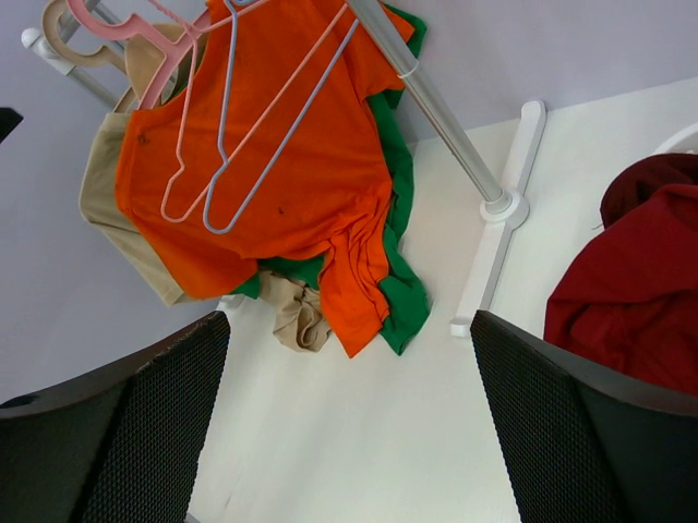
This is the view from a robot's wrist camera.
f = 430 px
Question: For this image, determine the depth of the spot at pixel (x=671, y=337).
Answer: Approx. 30.6 cm

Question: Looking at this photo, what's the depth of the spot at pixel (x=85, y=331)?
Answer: Approx. 75.3 cm

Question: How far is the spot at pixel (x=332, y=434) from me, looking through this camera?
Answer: Approx. 55.8 cm

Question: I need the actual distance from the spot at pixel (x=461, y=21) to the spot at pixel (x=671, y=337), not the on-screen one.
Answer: Approx. 45.3 cm

